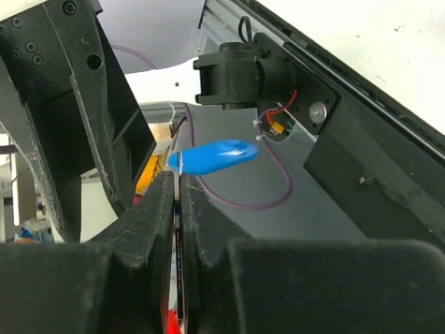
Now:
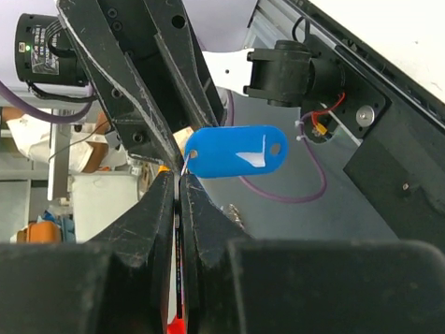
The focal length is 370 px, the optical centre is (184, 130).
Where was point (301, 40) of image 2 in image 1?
[247, 40]
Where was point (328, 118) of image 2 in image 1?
[284, 116]
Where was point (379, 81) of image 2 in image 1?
[327, 77]
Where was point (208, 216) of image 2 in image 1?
on the gripper
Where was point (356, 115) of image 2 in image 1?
[309, 112]
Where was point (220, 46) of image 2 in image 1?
[173, 49]
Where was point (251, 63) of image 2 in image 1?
[198, 71]
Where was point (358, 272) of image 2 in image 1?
on the gripper
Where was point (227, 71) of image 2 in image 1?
[177, 84]
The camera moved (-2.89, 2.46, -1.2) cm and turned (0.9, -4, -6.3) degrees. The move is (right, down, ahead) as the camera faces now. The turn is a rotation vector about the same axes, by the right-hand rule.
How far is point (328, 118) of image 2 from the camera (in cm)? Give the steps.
Match in image 1: (284, 116)
Lens distortion: small
With the camera's turn undone = (284, 116) rotated by (-0.9, 4, 6.3) degrees = (313, 134)
Parallax in y = 134 - 118 = 16 px
Pixels from centre = 134 - 130 = 4 px
Depth = (focal length * move down - pixels from centre * move ahead) / parallax = (370 * 2.46 - 4 * (-1.2)) / 16 = (910.2 - (-4.8)) / 16 = 915 / 16 = 57.2 cm
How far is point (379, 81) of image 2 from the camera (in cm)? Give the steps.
Match in image 1: (327, 77)
Lens distortion: small
With the camera's turn undone = (327, 77) rotated by (-0.9, 4, 6.3) degrees = (362, 99)
Parallax in y = 99 - 81 = 18 px
Pixels from centre = 99 - 130 = -31 px
Depth = (focal length * move down - pixels from centre * move ahead) / parallax = (370 * 2.46 - (-31) * (-1.2)) / 18 = (910.2 - 37.2) / 18 = 873 / 18 = 48.5 cm
